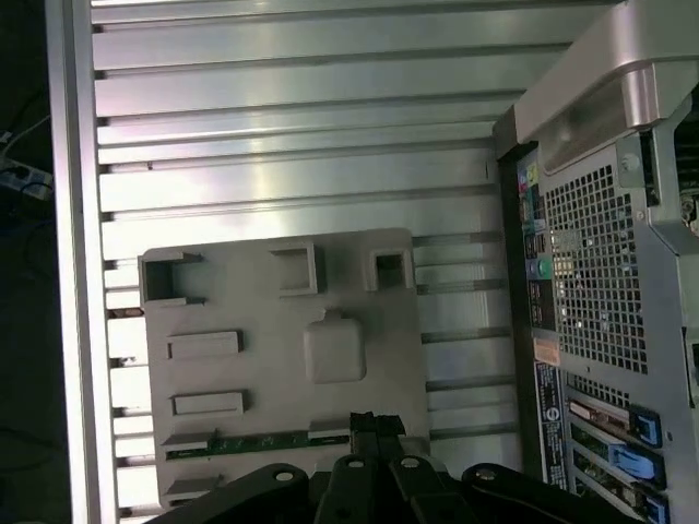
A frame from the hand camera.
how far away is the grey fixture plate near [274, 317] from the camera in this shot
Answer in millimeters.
344
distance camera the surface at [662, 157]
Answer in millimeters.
207
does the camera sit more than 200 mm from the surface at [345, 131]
Yes
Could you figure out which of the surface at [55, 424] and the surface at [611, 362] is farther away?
surface at [55, 424]
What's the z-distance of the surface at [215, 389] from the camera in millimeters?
341
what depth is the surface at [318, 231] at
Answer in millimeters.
355
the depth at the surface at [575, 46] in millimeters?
228
